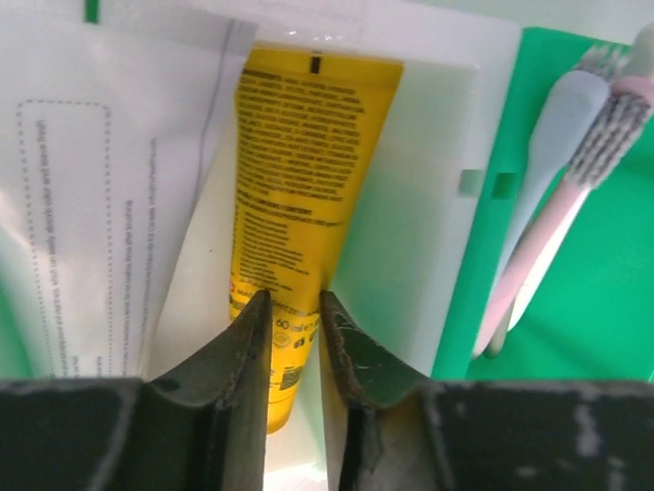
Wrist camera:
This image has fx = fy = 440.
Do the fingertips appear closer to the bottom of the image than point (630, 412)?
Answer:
Nope.
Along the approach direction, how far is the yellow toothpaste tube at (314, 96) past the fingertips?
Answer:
Roughly 1.2 cm.
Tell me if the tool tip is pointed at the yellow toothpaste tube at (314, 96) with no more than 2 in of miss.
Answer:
Nope.
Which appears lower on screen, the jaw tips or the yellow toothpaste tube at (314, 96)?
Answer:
The jaw tips.
